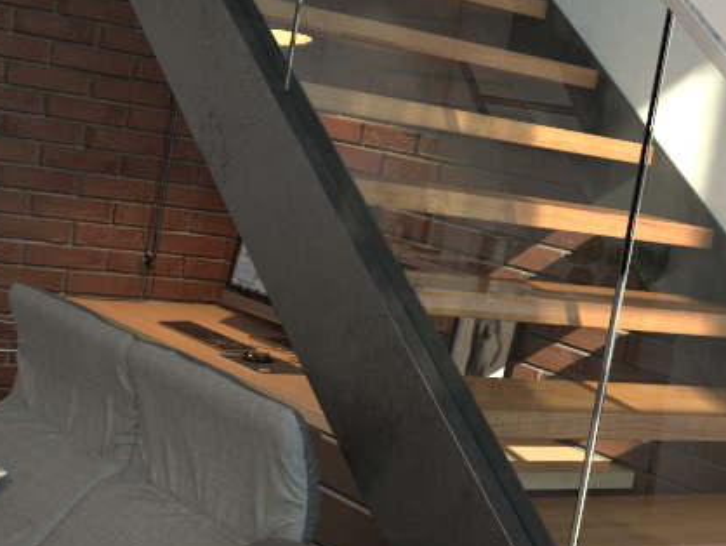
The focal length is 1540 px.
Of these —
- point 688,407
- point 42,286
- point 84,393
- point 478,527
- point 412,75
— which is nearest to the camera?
point 688,407

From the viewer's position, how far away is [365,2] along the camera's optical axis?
9.75 feet

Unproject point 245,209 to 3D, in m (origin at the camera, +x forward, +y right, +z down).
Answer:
(3.19, -0.24, -0.13)

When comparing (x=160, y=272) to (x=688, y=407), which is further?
(x=160, y=272)

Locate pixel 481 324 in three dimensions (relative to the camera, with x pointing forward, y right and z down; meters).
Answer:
(2.62, 0.20, 0.09)

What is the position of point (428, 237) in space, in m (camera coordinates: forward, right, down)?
(2.76, 0.12, -0.06)

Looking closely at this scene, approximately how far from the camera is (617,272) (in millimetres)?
2363

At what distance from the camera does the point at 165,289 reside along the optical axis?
550 cm

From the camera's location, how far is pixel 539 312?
8.21 feet

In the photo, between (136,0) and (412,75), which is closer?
(412,75)

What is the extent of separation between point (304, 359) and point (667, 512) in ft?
3.08

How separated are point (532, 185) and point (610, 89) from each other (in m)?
0.22

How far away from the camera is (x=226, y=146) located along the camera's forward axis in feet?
10.7

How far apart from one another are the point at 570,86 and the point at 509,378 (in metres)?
0.49

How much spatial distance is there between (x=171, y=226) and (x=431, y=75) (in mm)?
2810

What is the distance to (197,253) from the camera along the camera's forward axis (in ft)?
18.2

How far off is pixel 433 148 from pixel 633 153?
502mm

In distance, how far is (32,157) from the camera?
514 centimetres

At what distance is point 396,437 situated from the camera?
107 inches

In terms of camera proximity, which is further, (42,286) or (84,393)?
(42,286)

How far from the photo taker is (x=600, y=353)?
2.38 metres

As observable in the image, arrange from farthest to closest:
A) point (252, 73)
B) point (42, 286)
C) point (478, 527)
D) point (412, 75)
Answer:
point (42, 286)
point (252, 73)
point (412, 75)
point (478, 527)

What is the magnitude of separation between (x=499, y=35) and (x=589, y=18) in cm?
22
